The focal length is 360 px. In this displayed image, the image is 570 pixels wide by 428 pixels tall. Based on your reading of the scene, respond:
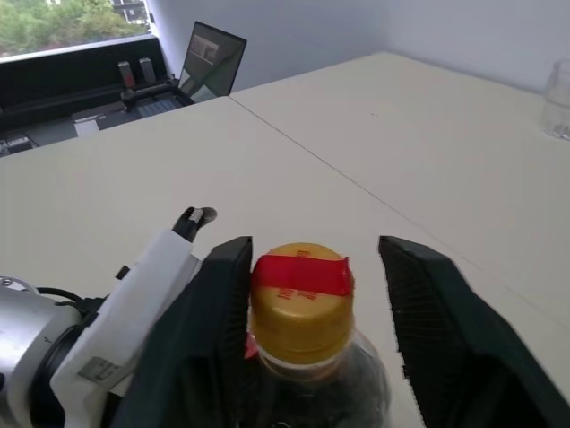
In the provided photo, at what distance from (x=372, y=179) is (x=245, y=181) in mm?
150

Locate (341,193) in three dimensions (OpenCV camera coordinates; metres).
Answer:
(0.062, -0.023, 0.395)

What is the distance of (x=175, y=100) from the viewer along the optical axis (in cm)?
94.3

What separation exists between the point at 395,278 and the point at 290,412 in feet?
0.148

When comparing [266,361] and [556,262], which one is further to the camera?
[556,262]

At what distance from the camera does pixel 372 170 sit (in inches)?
16.81

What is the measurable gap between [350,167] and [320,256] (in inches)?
14.00

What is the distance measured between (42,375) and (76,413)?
29mm

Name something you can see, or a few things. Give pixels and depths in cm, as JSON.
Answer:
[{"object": "gold cap", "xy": [301, 293], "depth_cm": 8.7}]

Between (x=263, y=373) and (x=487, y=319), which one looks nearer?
(x=487, y=319)

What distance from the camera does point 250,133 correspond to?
20.93 inches

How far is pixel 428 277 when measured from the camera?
0.074 m

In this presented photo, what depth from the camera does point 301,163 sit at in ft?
1.478

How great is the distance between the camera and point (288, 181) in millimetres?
421

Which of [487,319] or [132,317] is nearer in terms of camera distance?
[487,319]

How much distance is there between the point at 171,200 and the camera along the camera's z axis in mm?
409

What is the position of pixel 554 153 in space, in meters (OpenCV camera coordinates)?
(0.322, -0.072, 0.425)

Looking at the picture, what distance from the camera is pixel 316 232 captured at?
0.347 meters
